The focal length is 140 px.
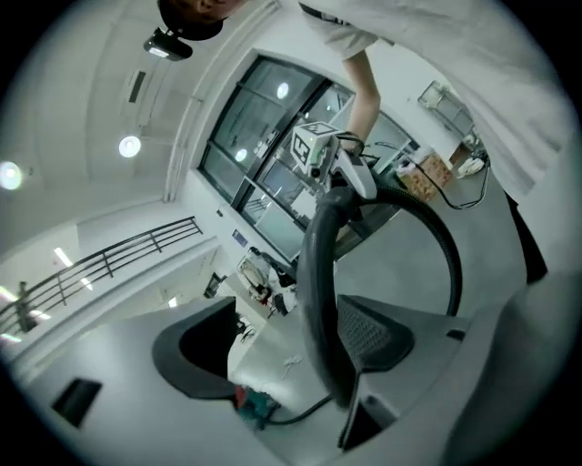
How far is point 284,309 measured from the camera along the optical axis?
263.4 cm

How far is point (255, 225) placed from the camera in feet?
11.36

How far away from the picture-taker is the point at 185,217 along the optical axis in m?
3.76

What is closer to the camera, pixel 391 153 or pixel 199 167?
pixel 391 153

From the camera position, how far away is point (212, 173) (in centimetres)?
359.4

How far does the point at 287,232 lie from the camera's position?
124.79 inches

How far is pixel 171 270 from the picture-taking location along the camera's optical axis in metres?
2.43

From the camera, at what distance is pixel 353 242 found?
2.61 meters

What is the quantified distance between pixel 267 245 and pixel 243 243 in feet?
2.05

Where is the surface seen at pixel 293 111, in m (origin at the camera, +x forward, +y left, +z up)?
(2.122, -0.081, 2.250)

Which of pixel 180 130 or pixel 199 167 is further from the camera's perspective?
pixel 199 167

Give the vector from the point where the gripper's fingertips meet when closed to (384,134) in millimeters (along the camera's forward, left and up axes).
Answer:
(1665, -1597, 1689)

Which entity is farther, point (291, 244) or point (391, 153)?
point (291, 244)

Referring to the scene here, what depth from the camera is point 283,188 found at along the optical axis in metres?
2.83

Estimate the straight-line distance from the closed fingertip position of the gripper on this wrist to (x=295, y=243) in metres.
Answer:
3.09

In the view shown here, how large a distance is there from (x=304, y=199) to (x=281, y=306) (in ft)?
7.35

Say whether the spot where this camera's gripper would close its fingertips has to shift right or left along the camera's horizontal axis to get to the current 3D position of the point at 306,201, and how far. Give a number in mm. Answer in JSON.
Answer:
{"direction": "right", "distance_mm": 352}

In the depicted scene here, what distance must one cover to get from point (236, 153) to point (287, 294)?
3.53 meters

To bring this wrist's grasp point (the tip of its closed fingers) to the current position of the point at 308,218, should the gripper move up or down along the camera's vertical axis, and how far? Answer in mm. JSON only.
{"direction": "up", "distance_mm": 307}

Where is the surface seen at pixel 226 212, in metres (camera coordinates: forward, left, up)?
(3.248, 1.540, 0.461)

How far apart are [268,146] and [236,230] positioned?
2.06 m

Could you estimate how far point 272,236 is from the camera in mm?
3379

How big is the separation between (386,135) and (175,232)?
530.5cm

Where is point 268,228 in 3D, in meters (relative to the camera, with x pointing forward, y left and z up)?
(3.348, 0.496, 0.053)

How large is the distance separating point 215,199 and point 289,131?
2.39 meters
